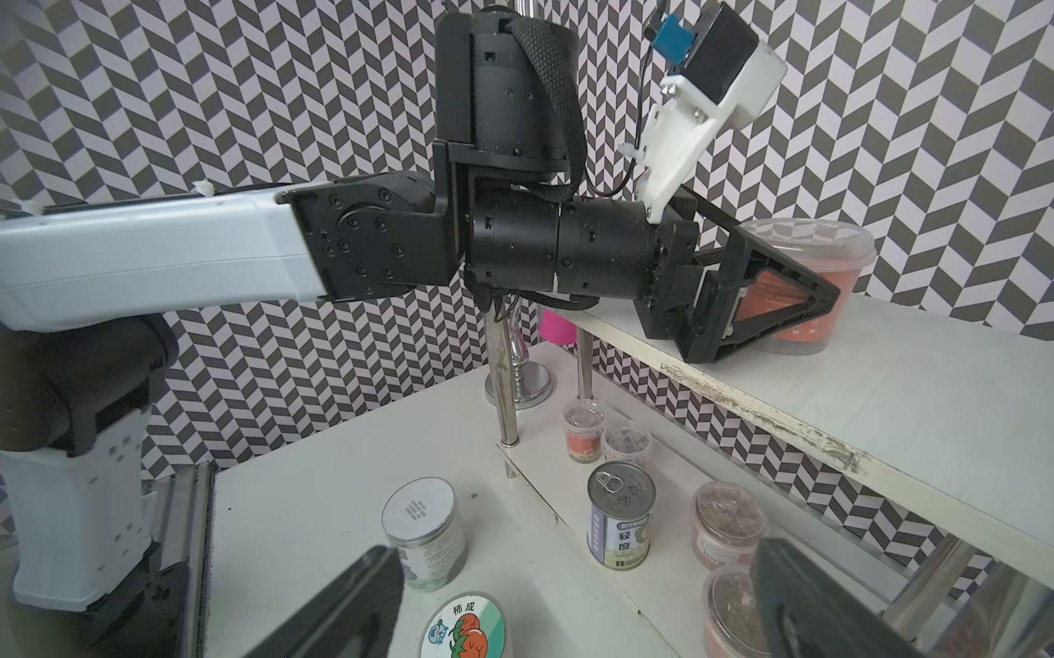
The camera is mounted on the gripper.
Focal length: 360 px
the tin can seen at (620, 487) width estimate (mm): 61
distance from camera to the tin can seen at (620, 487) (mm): 405
